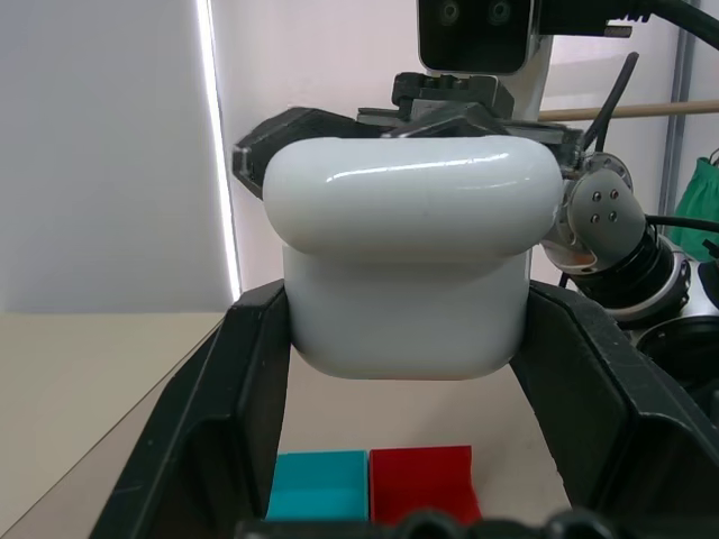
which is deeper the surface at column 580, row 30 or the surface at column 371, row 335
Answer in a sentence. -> I'd go with the surface at column 580, row 30.
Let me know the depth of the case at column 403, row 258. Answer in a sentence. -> That's 7.9 cm.
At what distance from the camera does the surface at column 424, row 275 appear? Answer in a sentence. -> That's 8.5 cm.
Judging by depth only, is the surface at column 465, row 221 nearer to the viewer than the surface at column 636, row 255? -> yep
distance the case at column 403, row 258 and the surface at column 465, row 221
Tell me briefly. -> Somewhere around 1.3 cm.
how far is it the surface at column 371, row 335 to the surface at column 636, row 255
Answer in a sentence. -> That's roughly 23.0 cm.
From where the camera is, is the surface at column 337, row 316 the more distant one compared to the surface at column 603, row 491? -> yep
